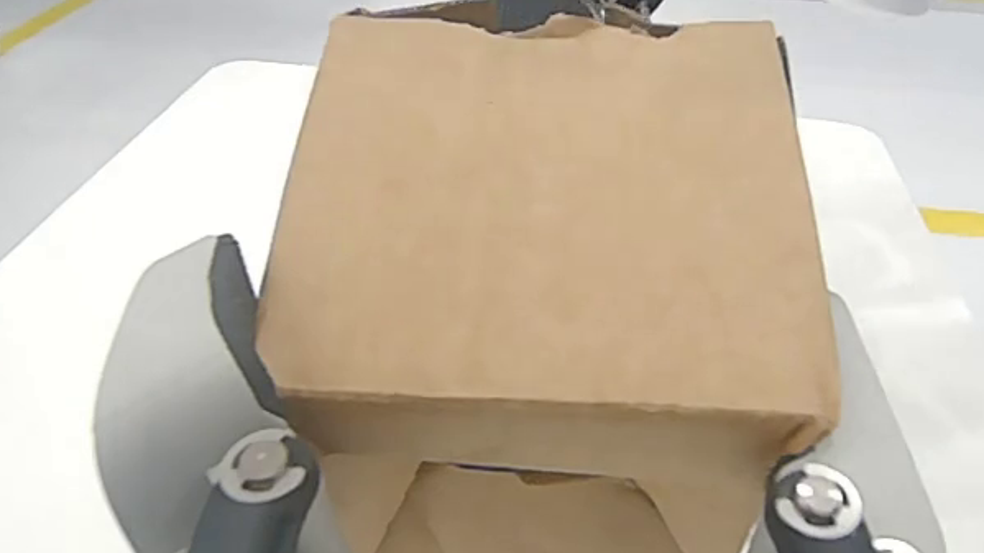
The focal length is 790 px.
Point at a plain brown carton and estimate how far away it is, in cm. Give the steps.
Position in the image: (544, 325)
Opposite edges: (262, 305), (828, 310)
Span in pixels = sqrt((828 - 262)^2 + (310 - 305)^2) = 566 px
Physical span: about 7.6 cm
Distance from the camera = focal length * physical span / span in pixels = 790 * 7.6 / 566 = 10.6 cm
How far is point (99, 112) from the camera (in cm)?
193.8
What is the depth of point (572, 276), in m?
0.108
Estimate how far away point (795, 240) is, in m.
0.111
